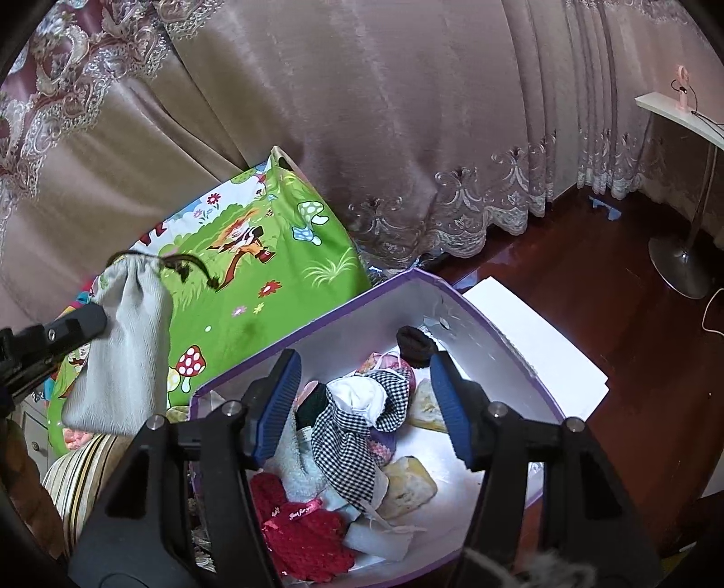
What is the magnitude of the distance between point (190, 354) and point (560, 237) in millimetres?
1352

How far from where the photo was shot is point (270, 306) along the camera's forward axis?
0.33 metres

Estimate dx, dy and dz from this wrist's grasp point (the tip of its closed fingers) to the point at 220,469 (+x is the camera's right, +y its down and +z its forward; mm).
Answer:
(-37, 10, -79)

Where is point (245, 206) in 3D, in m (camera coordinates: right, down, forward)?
(-0.295, -0.185, 0.628)

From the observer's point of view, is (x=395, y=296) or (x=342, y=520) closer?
(x=342, y=520)

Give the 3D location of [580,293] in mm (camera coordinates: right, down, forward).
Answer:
(811, 46, 824)

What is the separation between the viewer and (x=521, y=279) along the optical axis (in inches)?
37.63

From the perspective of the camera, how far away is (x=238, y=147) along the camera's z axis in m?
0.64

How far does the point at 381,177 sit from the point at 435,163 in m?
0.18

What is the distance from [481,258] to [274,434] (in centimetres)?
112.3

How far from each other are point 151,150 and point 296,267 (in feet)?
1.88

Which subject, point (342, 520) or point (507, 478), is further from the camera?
point (342, 520)

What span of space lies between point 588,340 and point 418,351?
0.81 meters

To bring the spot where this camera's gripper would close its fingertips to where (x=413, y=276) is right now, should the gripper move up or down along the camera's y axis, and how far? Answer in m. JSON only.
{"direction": "up", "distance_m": 0.042}

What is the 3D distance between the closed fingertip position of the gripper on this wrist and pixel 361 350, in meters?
0.21

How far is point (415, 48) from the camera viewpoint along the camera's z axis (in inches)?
19.67

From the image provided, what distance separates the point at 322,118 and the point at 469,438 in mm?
704

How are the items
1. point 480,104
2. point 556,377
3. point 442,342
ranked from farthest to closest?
point 480,104 > point 442,342 > point 556,377

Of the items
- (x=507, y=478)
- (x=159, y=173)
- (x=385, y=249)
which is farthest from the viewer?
(x=385, y=249)

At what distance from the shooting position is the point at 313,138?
2.094 feet

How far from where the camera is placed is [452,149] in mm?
715

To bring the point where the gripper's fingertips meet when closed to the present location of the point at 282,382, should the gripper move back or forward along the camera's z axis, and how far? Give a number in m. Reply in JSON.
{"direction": "back", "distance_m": 0.033}

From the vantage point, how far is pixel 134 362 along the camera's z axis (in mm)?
108

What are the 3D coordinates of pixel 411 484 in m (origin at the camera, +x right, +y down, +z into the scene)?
(0.044, 0.194, 0.212)

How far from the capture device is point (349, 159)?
0.69m

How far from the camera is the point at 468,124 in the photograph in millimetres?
660
